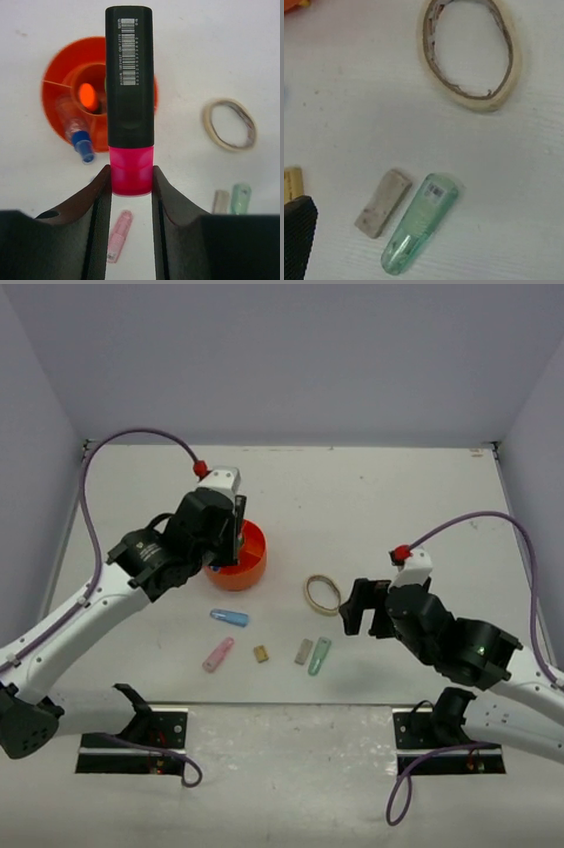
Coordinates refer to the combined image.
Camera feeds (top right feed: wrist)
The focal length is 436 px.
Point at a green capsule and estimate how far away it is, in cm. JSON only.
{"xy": [421, 223], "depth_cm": 32.9}
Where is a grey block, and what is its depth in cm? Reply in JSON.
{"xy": [384, 203], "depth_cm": 34.2}
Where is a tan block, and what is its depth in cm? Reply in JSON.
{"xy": [287, 184], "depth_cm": 36.5}
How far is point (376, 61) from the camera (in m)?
0.367
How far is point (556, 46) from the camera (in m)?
0.324
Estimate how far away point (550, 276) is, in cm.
30.6
